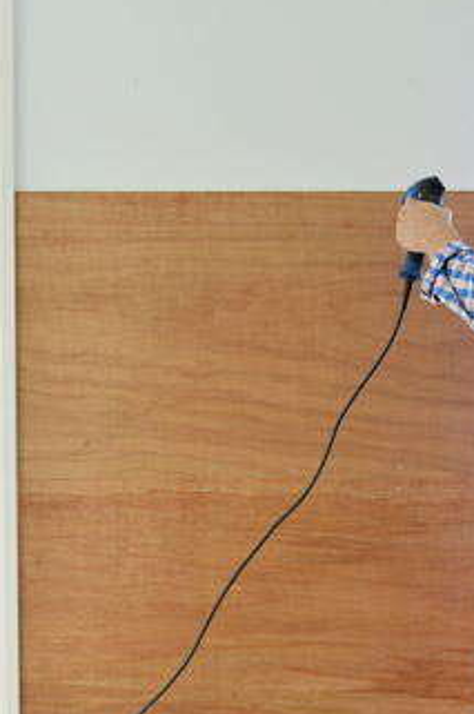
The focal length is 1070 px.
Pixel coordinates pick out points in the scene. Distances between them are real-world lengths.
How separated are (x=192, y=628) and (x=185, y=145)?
1148mm

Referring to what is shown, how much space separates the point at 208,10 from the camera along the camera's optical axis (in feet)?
8.65

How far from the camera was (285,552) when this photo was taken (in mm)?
2501

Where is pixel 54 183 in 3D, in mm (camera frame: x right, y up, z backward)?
(-433, 406, -2613)

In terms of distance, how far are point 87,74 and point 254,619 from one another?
1350 mm

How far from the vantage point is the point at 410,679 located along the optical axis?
248 cm

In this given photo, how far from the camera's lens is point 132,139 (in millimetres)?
2617

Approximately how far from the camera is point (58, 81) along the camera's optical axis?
8.62 ft

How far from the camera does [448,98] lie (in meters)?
2.63

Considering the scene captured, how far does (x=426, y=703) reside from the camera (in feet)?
8.12

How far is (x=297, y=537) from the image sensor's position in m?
2.51

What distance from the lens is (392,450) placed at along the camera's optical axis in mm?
2535

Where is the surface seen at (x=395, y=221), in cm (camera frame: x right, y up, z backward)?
(38, 32, -259)

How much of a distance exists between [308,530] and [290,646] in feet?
0.92

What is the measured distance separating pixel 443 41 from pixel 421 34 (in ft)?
0.18

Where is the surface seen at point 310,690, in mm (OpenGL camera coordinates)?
(176, -798, -2475)

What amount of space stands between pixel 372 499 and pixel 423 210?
2.38 feet

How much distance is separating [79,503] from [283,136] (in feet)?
3.27
